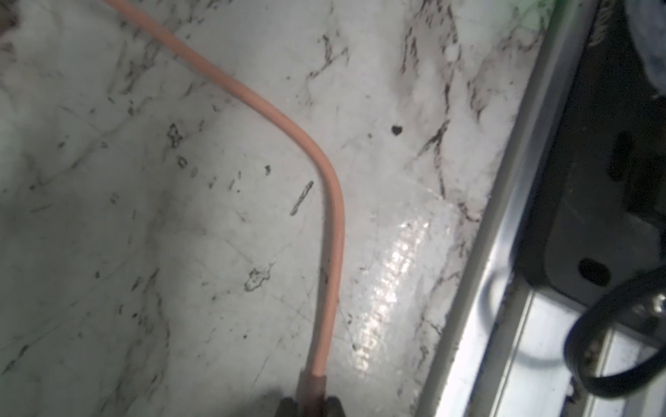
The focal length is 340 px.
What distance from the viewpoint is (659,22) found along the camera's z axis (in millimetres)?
108

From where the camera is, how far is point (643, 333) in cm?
10.6

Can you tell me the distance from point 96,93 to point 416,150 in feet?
0.31

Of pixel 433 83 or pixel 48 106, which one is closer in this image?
pixel 48 106

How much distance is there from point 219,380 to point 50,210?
62 millimetres

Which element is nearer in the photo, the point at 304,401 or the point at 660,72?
the point at 304,401

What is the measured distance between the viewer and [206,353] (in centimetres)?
8.7

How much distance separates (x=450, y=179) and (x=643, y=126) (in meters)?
0.06

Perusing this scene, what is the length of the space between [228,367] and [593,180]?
11.7 centimetres

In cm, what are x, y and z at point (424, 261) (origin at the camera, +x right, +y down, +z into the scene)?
(2.7, 1.5, 10.4)

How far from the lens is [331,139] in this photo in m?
0.10

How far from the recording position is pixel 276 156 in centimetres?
9.8

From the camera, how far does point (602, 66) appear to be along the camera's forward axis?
0.369ft

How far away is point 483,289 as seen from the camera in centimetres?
10.6

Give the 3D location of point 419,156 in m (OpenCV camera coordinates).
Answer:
(0.026, -0.015, 0.108)

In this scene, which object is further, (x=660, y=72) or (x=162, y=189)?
(x=660, y=72)

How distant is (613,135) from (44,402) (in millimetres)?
174

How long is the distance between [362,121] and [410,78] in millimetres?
21

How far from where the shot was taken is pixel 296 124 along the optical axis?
0.10m

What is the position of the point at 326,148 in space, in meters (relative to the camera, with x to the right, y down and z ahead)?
(-0.002, -0.016, 0.101)

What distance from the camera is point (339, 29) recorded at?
0.11m
